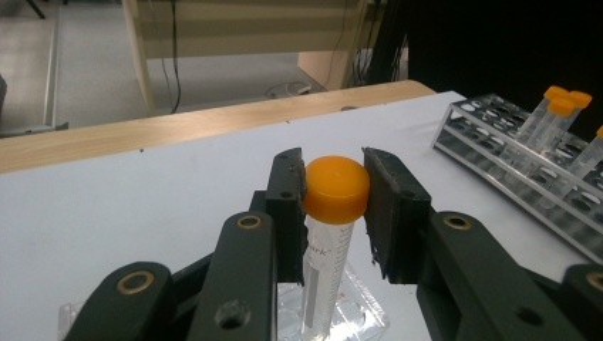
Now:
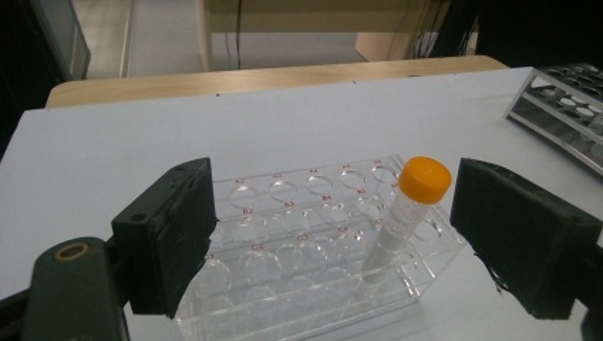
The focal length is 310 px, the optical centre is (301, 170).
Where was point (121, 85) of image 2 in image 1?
[30, 144]
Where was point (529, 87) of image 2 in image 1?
[449, 119]
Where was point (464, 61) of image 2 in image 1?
[394, 88]
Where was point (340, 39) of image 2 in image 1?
[283, 56]
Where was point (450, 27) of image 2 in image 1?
[383, 46]
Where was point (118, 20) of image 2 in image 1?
[40, 45]
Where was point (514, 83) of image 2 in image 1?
[439, 109]
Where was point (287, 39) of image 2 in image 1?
[230, 59]
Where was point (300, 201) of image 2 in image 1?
hidden
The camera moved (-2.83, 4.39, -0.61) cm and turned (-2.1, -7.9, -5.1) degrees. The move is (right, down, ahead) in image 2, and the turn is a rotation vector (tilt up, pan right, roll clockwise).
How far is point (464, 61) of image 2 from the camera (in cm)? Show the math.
Match in image 1: (394, 88)
Lens distortion: small
With the camera's turn undone = (394, 88) rotated by (2.1, 7.9, 5.1) degrees = (452, 82)
Parallax in y = 82 - 61 = 21 px
Pixels from centre = 82 - 170 = -88 px
Depth = (focal length * move down - pixels from centre * move ahead) / parallax = (310 * 4.39 - (-88) * (-0.61)) / 21 = (1360.9 - 53.68) / 21 = 1307.22 / 21 = 62.2 cm
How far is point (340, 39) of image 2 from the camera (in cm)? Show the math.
Match in image 1: (283, 56)
Lens distortion: small
With the camera's turn undone = (283, 56) rotated by (2.1, 7.9, 5.1) degrees = (337, 43)
Parallax in y = 43 - 39 = 4 px, too small to triangulate
Estimated depth: about 244.1 cm
